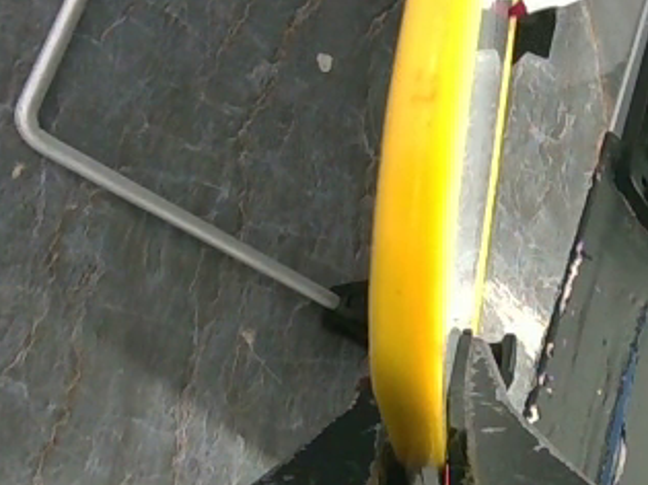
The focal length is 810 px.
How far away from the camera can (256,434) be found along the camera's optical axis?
22.7 cm

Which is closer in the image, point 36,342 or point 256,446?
point 36,342

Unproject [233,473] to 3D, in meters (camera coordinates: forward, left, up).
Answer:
(0.220, 0.024, -0.062)

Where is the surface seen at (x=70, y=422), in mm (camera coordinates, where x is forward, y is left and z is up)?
(194, 57, -41)

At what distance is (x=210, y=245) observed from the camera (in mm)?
229

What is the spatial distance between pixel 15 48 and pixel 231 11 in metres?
0.070

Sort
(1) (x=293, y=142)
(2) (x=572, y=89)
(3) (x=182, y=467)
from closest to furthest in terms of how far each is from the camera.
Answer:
1. (3) (x=182, y=467)
2. (1) (x=293, y=142)
3. (2) (x=572, y=89)

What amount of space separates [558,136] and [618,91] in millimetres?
83

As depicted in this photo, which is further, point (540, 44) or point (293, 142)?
point (540, 44)

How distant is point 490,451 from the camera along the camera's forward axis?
94 mm

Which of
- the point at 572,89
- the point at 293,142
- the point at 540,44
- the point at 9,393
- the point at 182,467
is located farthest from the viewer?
the point at 572,89

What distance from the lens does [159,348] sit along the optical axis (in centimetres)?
21.2

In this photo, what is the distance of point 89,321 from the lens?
0.202m

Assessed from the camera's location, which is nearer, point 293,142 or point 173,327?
point 173,327

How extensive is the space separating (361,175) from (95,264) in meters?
0.101

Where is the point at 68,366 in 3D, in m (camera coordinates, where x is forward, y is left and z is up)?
(0.196, 0.058, -0.029)

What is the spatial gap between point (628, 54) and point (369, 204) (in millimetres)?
256

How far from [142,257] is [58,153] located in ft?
0.106

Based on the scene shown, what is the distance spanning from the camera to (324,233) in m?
0.258

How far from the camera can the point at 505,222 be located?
32.9 centimetres

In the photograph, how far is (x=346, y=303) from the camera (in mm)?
255

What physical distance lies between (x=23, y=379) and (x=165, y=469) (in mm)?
42

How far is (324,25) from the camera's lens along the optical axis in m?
0.276
